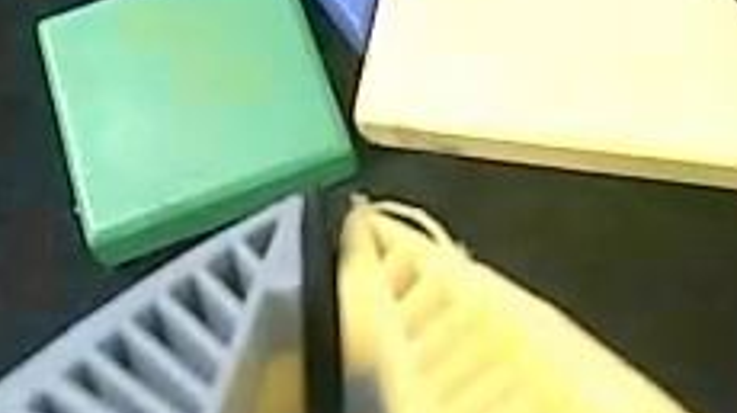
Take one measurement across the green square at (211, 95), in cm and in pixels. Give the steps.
Physical size ≈ 3.4 cm
Endpoints: (65, 149), (321, 56)
Size in pixels = √((321 - 65)² + (149 - 56)²) = 272 px
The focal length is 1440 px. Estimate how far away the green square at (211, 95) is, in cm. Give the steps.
Distance = focal length · physical size / size in pixels = 1440 · 3.4 / 272 = 18.0 cm
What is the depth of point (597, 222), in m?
0.174
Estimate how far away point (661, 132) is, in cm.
17.1
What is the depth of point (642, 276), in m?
0.170
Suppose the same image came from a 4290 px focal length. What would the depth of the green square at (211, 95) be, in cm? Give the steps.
Distance = focal length · physical size / size in pixels = 4290 · 3.4 / 272 = 53.6 cm
